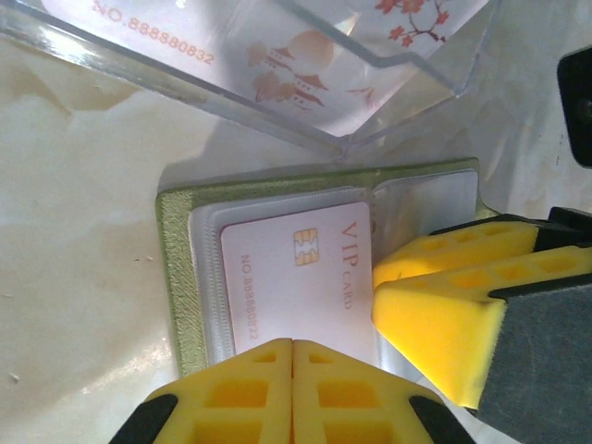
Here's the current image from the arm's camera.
Measure the pale credit card at pixel column 305, row 277 to the card holder at pixel column 176, row 277, straight line. Measure in millimeters. Reply in plain English.
Answer: roughly 40 mm
How far is the surface at column 512, row 139 from the surface at column 128, row 391? Measure in millimeters. Reply in plain English.
Answer: About 222 mm.
Going by depth from the camera, is the card holder at pixel column 176, row 277 the nearer one relative to the surface at column 512, row 139? (yes/no)
Answer: Yes.
Depth of the pale credit card at pixel column 305, row 277 from the viewer? Measure in millimeters. Reply in plain English.
Answer: About 118 mm.
How far is the surface at column 210, row 137 to the surface at column 265, row 39? Measure in millimeters. Reply in plain English.
Answer: Roughly 33 mm.
Need depth of the surface at column 128, row 391 from the camera. Measure in millimeters. Reply in plain English.
Answer: 104 mm.
Would you say the surface at column 210, row 137 lies more than 70 mm from where the camera is? (yes/no)
Answer: Yes.
Distance, the surface at column 322, row 138 to the surface at column 154, row 54? Measure in millimeters. Reply in plain English.
Answer: About 59 mm.
